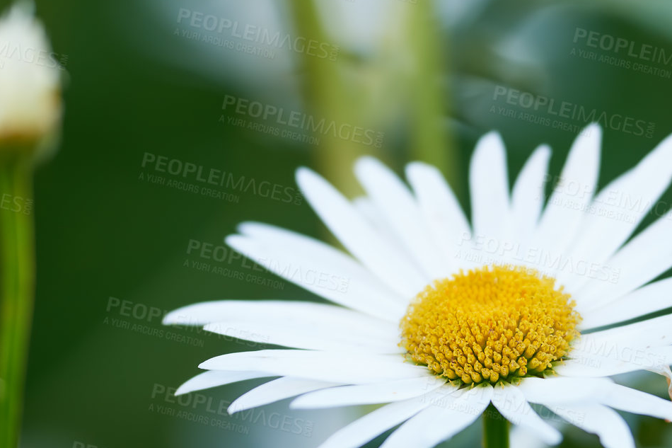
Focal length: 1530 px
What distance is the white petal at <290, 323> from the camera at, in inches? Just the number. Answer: 6.0
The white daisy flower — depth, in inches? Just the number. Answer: 6.2
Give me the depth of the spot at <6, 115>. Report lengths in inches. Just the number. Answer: 5.9
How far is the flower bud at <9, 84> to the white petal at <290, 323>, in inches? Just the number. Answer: 1.4
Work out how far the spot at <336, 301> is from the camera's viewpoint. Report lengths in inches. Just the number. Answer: 6.4
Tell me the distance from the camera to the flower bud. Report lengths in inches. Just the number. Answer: 6.0
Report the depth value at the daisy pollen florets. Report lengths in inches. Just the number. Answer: 6.0
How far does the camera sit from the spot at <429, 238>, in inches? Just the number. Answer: 6.7
